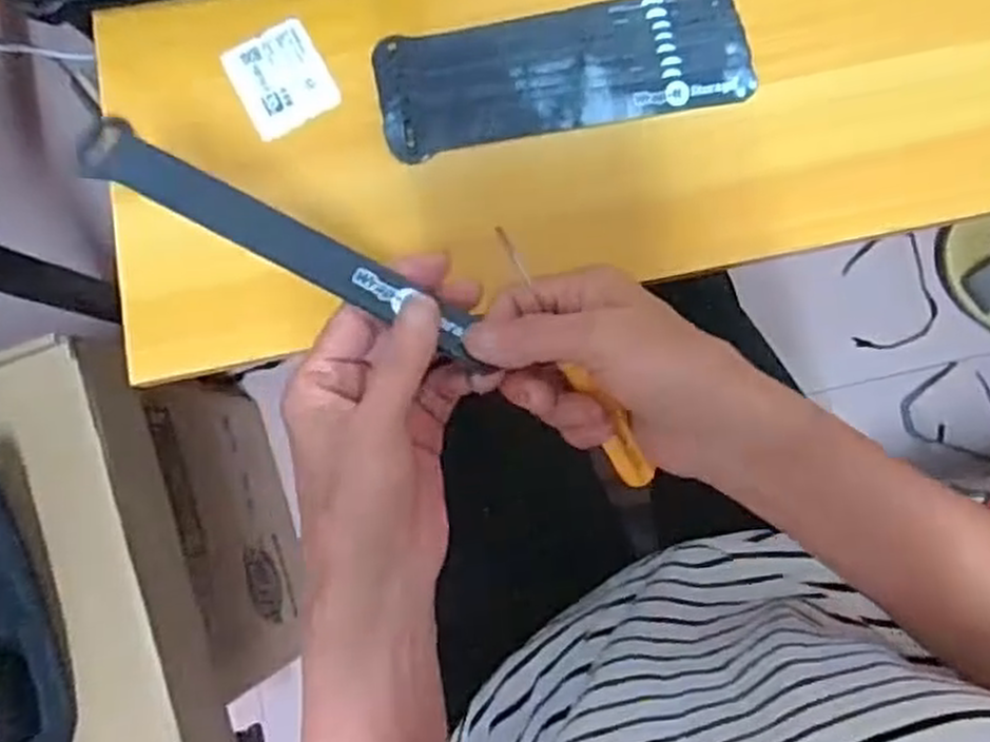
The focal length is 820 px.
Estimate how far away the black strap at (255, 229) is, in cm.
32.2
